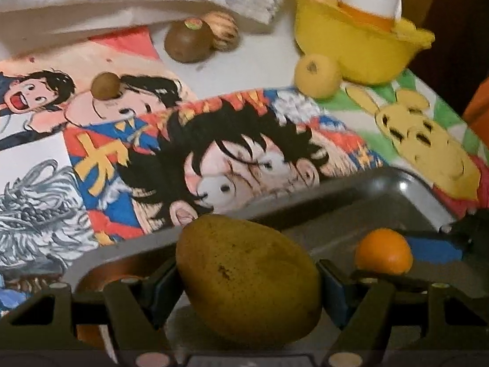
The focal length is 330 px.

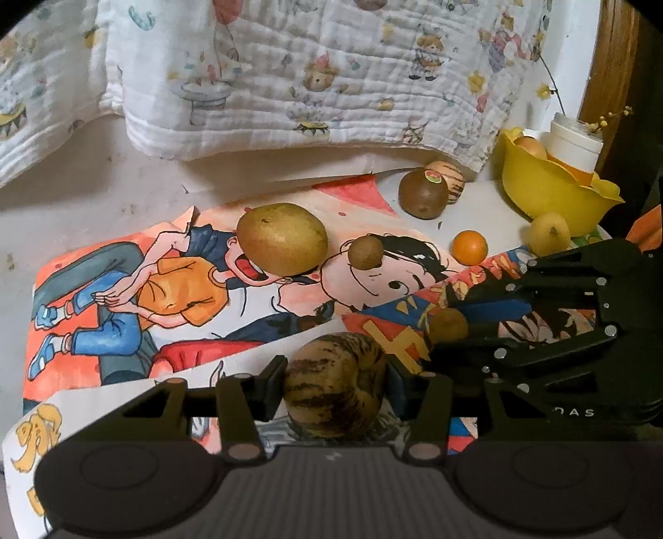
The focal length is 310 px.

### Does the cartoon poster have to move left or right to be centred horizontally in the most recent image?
Right

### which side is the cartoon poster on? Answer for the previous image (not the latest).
Left

